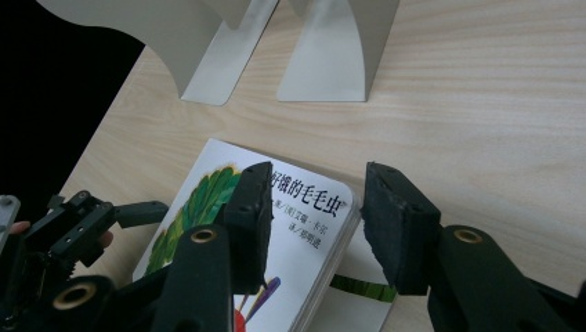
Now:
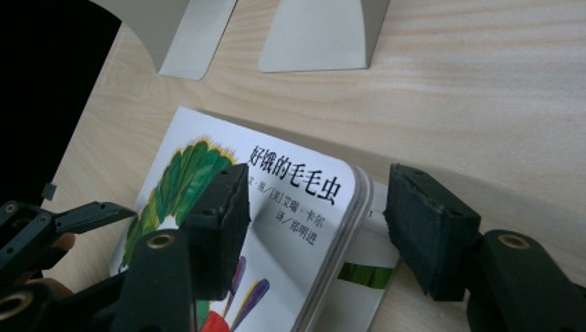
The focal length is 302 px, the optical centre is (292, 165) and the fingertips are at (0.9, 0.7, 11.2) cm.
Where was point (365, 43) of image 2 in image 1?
[364, 83]
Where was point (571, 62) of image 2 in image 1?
[499, 103]
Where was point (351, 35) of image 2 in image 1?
[353, 77]
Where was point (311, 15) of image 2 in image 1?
[321, 60]
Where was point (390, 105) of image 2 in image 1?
[383, 128]
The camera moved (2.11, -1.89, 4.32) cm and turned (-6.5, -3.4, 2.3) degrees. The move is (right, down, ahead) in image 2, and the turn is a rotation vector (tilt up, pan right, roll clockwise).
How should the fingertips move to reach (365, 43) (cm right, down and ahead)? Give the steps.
Same point in image 1: (364, 83)
Lens distortion: small
Corrected for the turn = (364, 83) rotated by (6.5, 3.4, -2.3) degrees = (382, 40)
Disparity in x = 382 − 365 = 17 px
Pixels from centre = 382 − 292 = 90 px
Depth = (focal length × move right − pixels from centre × move ahead) ÷ disparity = (302 × 2.11 − 90 × 4.32) ÷ 17 = (637.22 − 388.8) ÷ 17 = 248.42 ÷ 17 = 14.6 cm
Right of the camera = (x − centre x) × depth ÷ focal length = (365 − 292) × 14.6 ÷ 302 = 3.5 cm
Down from the camera = (y − centre y) × depth ÷ focal length = (43 − 165) × 14.6 ÷ 302 = -5.9 cm
From the fingertips = (right, down, depth) − fingertips = (3.5, -5.9, 14.6) − (0.9, 0.7, 11.2) = (2.6, -6.6, 3.4) cm
Between the fingers? no
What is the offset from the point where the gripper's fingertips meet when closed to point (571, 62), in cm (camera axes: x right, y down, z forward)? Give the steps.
Same point in image 1: (499, 103)
Lens distortion: small
Corrected for the turn = (499, 103) rotated by (6.5, 3.4, -2.3) degrees = (530, 53)
Disparity in x = 530 − 571 = -41 px
Pixels from centre = 530 − 292 = 238 px
Depth = (focal length × move right − pixels from centre × move ahead) ÷ disparity = (302 × 2.11 − 238 × 4.32) ÷ (-41) = (637.22 − 1028.16) ÷ (-41) = -390.94 ÷ (-41) = 9.5 cm
Right of the camera = (x − centre x) × depth ÷ focal length = (571 − 292) × 9.5 ÷ 302 = 8.8 cm
Down from the camera = (y − centre y) × depth ÷ focal length = (62 − 165) × 9.5 ÷ 302 = -3.2 cm
From the fingertips = (right, down, depth) − fingertips = (8.8, -3.2, 9.5) − (0.9, 0.7, 11.2) = (7.9, -3.9, -1.7) cm
Between the fingers? no
